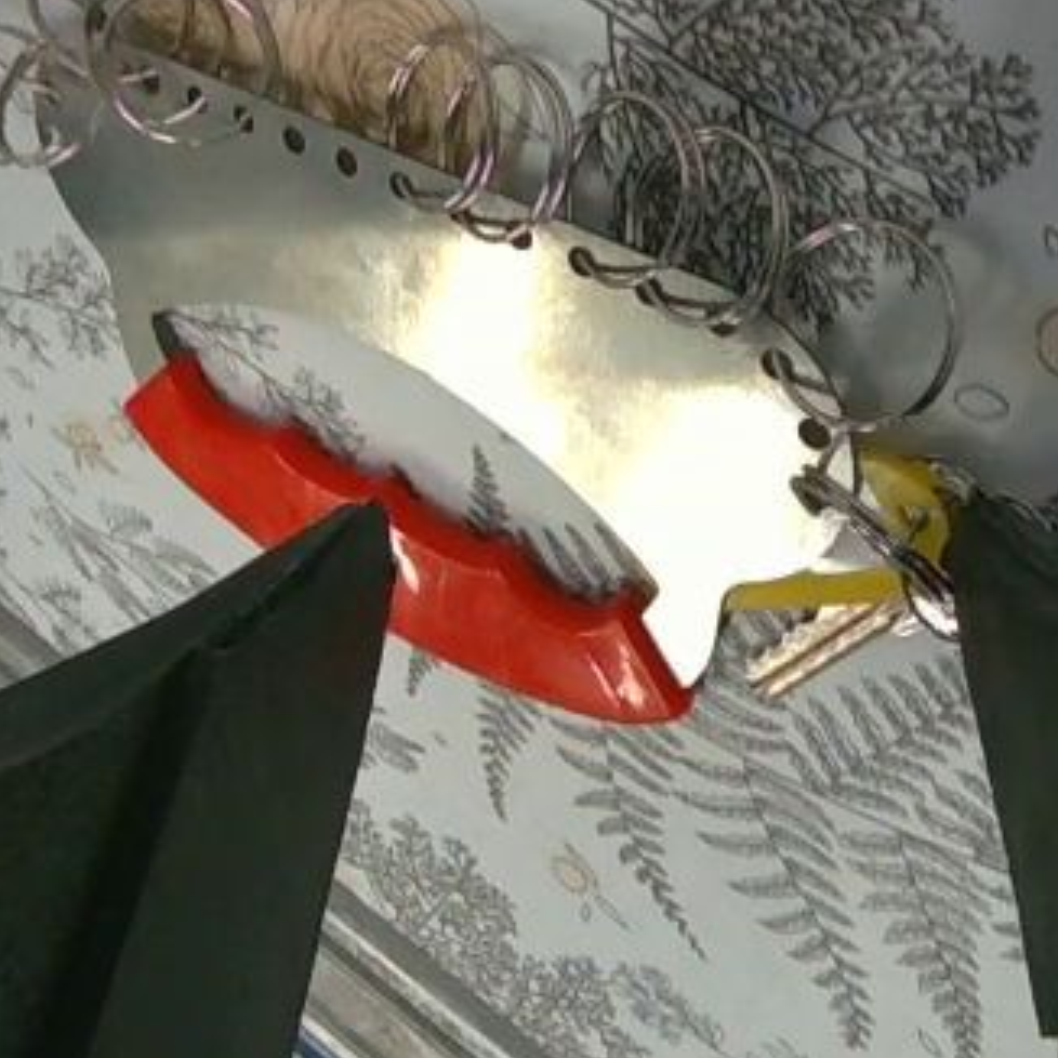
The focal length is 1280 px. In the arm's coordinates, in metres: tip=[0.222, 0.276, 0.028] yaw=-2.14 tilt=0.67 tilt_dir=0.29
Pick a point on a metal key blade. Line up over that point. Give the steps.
Metal key blade: pixel (832, 634)
Spot straight below the gripper: (743, 461)
Gap right in the picture ≈ 0.013 m
Gap up in the picture ≈ -0.024 m
Picture right, in the arm's axes = (cos(yaw), sin(yaw)) = (cos(-2.14), sin(-2.14)) = (-0.539, -0.842)
Picture up, in the arm's axes = (-sin(yaw), cos(yaw)) = (0.842, -0.539)
Move = gap right * picture right + gap up * picture up = 0.013 * (-0.539, -0.842) + (-0.024) * (0.842, -0.539) = (-0.027, 0.002) m
New position = tip + move = (0.222, 0.276) + (-0.027, 0.002) = (0.195, 0.278) m
Distance to move = sqrt((-0.027)^2 + 0.002^2) = 0.027 m
Lined up to begin with (within 0.02 m)? 0.027 >= 0.02, so no
